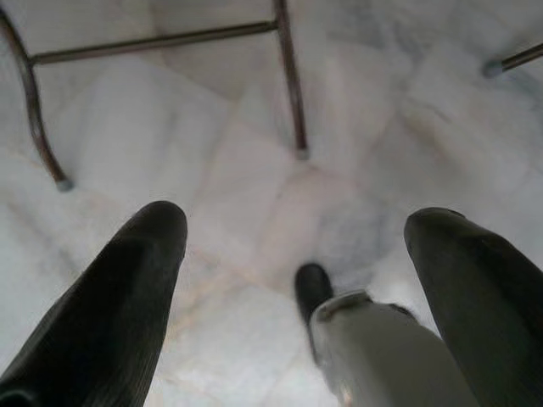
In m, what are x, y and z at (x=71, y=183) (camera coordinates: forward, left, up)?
(0.669, 0.393, 0.036)

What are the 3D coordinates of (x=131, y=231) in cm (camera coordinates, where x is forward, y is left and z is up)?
(8.1, 3.3, -0.7)

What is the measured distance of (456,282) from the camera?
79mm

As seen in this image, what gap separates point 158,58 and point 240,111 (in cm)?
21.1

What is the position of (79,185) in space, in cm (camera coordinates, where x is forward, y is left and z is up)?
(67.2, 38.0, 3.3)

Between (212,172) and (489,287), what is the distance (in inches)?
24.48

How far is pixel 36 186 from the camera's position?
2.209 ft

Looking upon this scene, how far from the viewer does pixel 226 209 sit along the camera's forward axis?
656 millimetres

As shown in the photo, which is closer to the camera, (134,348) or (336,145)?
(134,348)

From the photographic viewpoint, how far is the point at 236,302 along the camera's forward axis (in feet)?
2.100

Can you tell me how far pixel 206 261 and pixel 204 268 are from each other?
13 millimetres

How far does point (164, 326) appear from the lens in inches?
3.40

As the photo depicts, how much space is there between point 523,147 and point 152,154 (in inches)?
27.70

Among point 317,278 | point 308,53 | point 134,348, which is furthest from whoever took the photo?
point 308,53

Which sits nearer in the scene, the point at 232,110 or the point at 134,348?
the point at 134,348

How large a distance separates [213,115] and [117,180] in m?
0.224

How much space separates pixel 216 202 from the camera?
659mm

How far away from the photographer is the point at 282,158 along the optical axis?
0.659m

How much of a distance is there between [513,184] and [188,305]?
0.645 meters

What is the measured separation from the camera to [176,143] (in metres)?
0.674

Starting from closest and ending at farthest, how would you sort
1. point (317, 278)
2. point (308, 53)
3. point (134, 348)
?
point (134, 348) < point (317, 278) < point (308, 53)

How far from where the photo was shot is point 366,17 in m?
0.676
